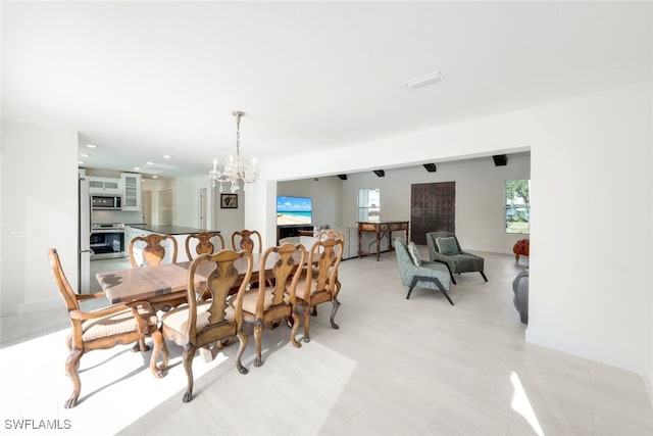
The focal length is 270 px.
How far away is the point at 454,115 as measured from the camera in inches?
114

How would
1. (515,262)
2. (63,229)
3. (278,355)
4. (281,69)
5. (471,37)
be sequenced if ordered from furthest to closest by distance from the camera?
(515,262)
(63,229)
(278,355)
(281,69)
(471,37)

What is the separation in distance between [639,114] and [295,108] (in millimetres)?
2886

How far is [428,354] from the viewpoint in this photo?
2.42 m

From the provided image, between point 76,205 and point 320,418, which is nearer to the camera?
point 320,418

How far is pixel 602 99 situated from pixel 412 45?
192 cm

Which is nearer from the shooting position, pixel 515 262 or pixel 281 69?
pixel 281 69

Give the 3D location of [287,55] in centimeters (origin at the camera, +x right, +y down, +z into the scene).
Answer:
(-26, -107, 179)

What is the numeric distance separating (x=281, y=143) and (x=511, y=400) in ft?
12.7

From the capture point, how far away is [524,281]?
118 inches

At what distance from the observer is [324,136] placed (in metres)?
3.79

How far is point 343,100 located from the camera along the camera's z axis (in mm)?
2545

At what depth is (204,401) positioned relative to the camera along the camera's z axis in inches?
70.7

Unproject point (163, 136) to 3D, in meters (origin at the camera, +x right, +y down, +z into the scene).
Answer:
(-2.29, -1.15, 3.82)

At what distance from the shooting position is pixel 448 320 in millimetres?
3188

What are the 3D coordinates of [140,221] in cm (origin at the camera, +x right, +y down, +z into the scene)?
(-522, 9, 762)

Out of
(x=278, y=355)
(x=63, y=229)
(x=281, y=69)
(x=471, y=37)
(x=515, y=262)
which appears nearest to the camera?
(x=471, y=37)

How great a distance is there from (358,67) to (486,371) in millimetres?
2530

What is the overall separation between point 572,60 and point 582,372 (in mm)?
2360

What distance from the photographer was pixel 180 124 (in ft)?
10.7

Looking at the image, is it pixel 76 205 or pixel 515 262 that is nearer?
pixel 76 205

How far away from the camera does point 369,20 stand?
1.45 meters

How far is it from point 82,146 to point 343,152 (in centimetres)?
431
